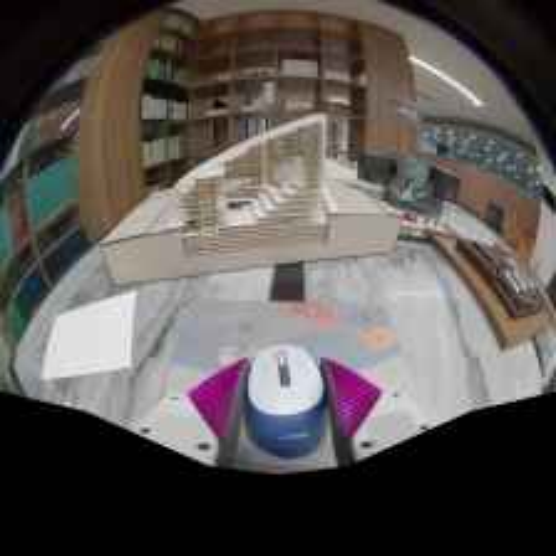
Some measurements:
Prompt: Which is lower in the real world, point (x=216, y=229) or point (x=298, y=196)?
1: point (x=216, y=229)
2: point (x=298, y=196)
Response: 1

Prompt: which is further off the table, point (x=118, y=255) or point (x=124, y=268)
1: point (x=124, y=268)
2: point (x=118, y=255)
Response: 2

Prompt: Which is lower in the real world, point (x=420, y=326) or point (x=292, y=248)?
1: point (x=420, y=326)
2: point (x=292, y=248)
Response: 1

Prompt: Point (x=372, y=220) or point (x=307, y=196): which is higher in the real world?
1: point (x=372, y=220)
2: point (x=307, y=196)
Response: 2

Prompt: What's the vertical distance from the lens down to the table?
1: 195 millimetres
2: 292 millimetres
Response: 1

